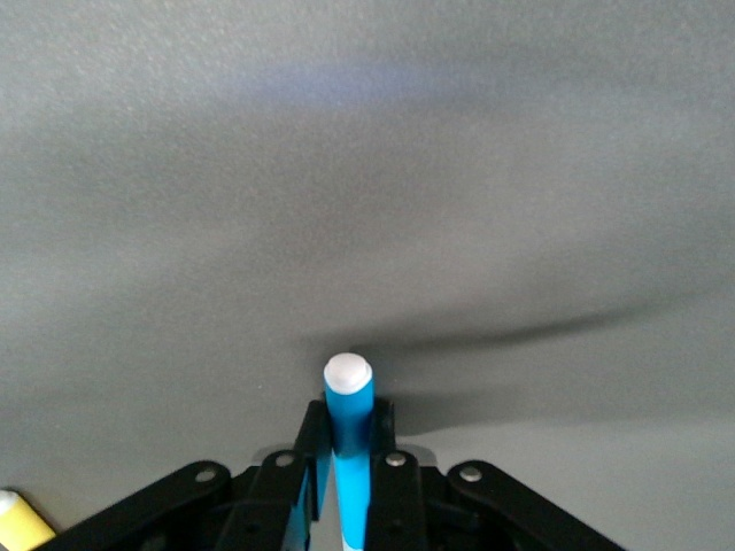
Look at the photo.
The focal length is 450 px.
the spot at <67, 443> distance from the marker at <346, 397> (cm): 12.1
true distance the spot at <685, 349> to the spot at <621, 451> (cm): 4.6
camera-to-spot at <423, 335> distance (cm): 13.2
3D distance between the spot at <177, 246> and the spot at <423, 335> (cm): 7.4
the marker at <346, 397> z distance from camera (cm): 13.6
